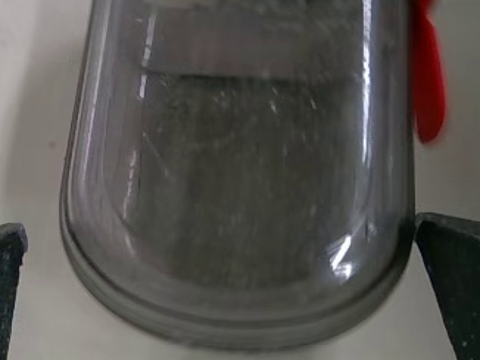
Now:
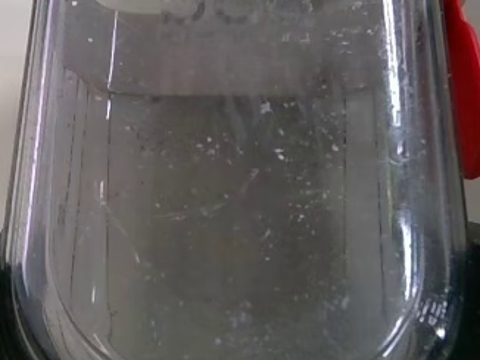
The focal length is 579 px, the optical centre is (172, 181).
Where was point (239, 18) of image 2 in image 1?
moved
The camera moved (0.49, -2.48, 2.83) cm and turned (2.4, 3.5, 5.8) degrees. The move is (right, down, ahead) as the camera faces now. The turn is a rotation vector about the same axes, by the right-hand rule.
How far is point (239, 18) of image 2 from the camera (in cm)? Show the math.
In image 1: it moved, so can't triangulate
Estimated depth ≈ 8.7 cm
